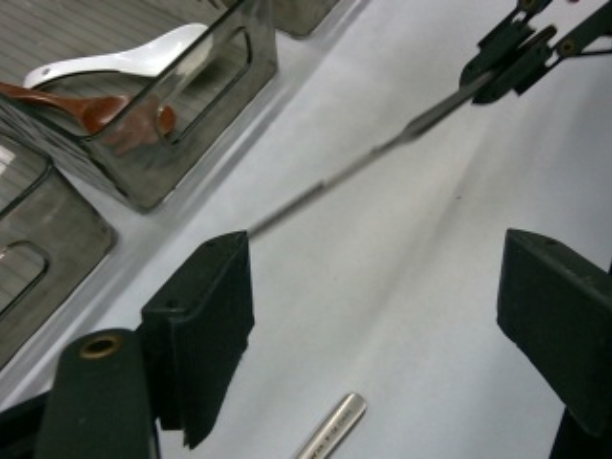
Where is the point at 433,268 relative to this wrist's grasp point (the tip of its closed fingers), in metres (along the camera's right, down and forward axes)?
(0.056, 0.017, 0.134)

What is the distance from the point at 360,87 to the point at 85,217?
0.202 metres

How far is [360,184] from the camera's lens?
271 mm

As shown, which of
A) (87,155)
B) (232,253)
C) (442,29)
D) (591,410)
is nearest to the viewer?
(591,410)

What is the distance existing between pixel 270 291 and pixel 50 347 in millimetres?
120

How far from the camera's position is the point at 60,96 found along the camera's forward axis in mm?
285

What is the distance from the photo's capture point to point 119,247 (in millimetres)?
256

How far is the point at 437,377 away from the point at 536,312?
152mm

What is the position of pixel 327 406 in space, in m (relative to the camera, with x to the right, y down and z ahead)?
(0.012, 0.092, 0.215)

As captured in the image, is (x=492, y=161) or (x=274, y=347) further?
(x=492, y=161)

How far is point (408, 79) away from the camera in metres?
0.309

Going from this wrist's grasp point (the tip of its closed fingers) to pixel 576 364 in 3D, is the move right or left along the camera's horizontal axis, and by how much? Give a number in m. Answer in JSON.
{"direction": "right", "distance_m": 0.028}

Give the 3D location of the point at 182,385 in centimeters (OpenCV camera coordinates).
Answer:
(-2.0, 2.6, 7.1)

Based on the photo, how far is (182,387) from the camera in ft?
0.232

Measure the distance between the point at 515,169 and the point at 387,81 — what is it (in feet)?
0.375

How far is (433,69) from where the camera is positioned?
31.3 cm

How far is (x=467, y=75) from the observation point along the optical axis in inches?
8.00

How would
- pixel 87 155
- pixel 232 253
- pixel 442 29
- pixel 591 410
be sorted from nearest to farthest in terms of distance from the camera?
pixel 591 410 < pixel 232 253 < pixel 87 155 < pixel 442 29

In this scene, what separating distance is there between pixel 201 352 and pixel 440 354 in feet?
0.599

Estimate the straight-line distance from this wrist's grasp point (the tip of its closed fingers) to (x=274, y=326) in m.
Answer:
0.137

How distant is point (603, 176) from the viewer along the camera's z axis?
269 millimetres

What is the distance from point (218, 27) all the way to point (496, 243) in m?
0.205

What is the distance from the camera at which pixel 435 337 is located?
0.747ft

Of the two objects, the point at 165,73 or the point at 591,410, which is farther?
the point at 165,73

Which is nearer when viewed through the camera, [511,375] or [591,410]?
[591,410]

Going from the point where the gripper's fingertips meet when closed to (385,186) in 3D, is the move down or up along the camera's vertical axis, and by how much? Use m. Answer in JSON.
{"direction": "up", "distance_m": 0.035}

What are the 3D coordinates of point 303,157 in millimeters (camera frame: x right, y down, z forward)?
(-1, -48, 281)
